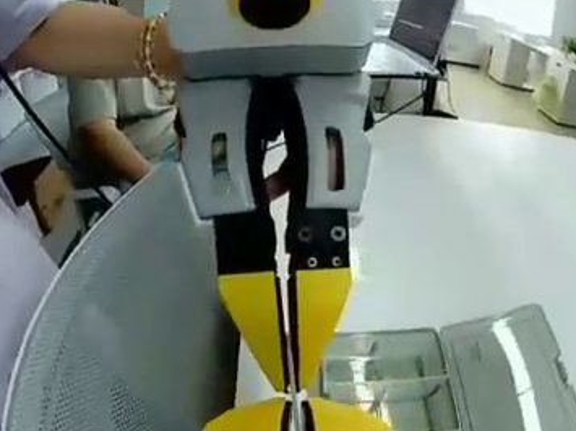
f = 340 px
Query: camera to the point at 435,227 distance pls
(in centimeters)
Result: roughly 48 centimeters
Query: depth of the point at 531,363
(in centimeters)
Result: roughly 24 centimeters
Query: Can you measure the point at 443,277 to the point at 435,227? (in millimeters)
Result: roughly 100 millimeters
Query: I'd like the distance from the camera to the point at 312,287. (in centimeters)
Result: roughly 12 centimeters
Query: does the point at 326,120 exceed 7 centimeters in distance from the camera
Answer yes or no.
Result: yes
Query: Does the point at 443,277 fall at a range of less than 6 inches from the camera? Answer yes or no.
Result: no
